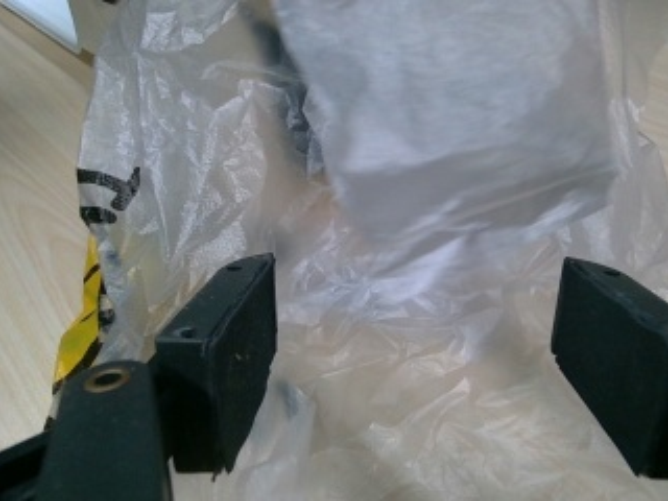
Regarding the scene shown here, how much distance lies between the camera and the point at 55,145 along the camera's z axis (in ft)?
1.053

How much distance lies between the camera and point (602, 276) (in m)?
0.087

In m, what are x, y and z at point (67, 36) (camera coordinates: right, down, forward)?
(-0.206, -0.166, 0.368)

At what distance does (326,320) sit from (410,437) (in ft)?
0.202

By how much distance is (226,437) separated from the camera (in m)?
0.070

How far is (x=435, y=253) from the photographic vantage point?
0.205 metres

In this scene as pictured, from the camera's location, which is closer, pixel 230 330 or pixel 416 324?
pixel 230 330

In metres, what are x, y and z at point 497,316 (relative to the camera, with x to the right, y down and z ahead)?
(0.071, 0.029, 0.192)

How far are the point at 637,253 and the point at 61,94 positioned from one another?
403 mm

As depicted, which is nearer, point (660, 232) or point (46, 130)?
point (660, 232)

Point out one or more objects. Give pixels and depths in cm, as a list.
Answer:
- bag [420, 314]: 20.0 cm

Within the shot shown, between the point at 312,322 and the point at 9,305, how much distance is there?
155 mm

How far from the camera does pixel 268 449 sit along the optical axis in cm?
17.6

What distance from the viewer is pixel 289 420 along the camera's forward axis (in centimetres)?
18.0

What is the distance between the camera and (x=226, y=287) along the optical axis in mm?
84

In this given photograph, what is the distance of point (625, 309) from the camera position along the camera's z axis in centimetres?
7.5

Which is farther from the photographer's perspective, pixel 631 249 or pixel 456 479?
pixel 631 249

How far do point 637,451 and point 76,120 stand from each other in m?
0.375
